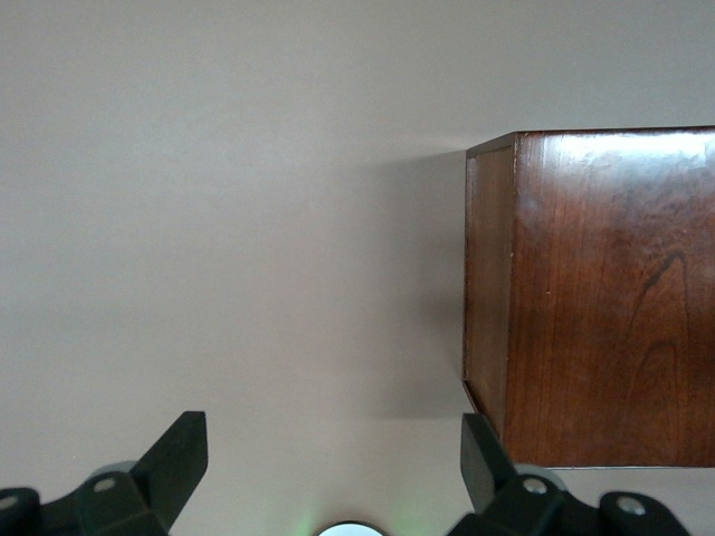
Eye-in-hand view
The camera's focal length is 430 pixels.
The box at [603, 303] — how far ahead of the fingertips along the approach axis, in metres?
It's 0.256 m.
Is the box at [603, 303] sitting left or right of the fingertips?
For the box at [603, 303], it's right.
